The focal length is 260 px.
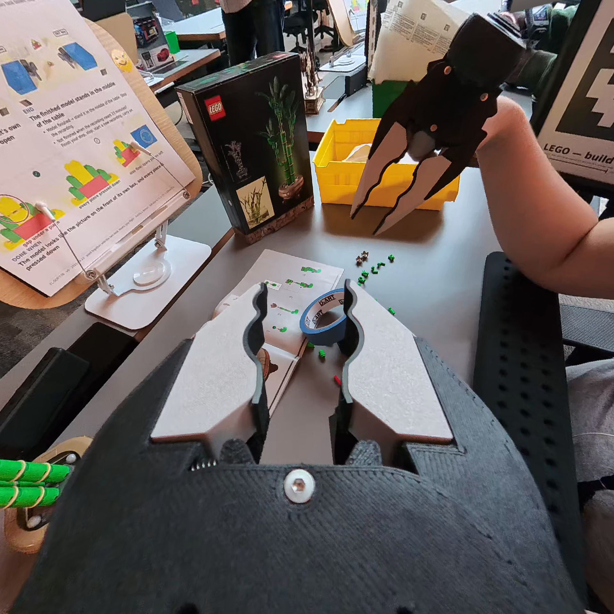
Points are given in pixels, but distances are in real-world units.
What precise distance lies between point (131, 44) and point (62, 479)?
7.054 feet

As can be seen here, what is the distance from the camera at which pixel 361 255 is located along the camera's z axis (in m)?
0.495

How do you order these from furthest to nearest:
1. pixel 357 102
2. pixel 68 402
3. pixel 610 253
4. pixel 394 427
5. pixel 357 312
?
pixel 357 102 → pixel 68 402 → pixel 610 253 → pixel 357 312 → pixel 394 427

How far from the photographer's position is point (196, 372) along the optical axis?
8.0 cm

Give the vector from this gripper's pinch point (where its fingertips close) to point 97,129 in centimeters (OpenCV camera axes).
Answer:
(-27.8, -22.2, 19.0)

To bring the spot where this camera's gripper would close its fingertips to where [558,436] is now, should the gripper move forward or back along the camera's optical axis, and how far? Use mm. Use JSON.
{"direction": "forward", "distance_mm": 132}

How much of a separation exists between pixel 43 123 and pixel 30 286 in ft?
0.626

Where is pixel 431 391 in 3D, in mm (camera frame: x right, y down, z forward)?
(35, 24, 73)

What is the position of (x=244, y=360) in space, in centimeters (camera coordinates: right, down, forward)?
(-2.0, 1.7, 8.4)

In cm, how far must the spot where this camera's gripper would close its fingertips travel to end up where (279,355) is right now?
25.4

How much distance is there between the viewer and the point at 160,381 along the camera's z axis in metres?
0.077

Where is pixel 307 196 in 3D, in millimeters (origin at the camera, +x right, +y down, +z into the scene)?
(2, -249, 583)

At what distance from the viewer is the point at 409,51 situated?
2.072ft

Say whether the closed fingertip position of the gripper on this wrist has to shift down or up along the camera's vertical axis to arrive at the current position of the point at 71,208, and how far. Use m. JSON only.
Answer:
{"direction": "up", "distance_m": 0.111}

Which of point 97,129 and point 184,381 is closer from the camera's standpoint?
point 184,381

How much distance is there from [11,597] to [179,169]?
0.564 m

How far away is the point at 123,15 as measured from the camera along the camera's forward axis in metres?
1.329

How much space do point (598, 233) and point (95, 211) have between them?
644 mm

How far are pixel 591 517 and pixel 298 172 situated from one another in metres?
0.646

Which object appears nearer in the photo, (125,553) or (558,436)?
(125,553)

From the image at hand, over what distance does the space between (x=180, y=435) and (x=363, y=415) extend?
0.046 metres

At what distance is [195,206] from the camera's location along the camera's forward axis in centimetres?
66.6

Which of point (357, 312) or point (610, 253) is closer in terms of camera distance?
point (357, 312)

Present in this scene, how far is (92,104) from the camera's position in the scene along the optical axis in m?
0.336

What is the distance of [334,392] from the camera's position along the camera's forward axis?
357 mm

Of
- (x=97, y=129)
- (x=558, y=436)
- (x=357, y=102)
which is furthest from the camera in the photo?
(x=357, y=102)

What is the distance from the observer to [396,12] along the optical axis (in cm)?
58.1
